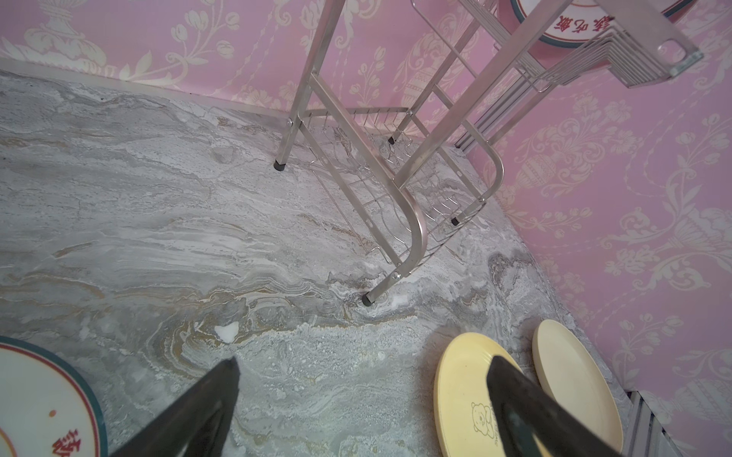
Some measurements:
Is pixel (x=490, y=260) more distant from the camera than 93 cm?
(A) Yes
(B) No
B
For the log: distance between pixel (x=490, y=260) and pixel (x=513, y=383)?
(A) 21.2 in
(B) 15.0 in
A
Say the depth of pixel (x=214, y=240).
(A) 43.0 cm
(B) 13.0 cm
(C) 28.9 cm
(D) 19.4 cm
C
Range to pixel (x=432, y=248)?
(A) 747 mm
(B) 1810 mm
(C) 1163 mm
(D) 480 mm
D
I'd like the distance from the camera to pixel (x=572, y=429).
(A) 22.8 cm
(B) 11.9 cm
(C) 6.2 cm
C
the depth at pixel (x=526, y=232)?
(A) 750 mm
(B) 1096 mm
A
